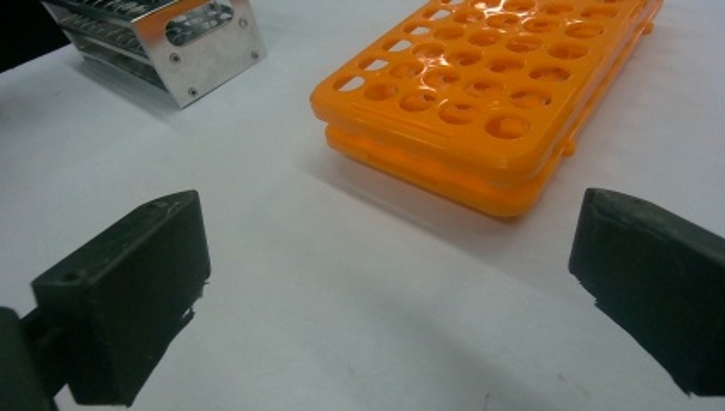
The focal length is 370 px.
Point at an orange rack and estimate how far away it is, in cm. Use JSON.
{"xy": [459, 105], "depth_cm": 17.3}
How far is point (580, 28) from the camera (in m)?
0.199
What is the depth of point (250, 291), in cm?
18.1
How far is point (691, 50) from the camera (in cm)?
25.0
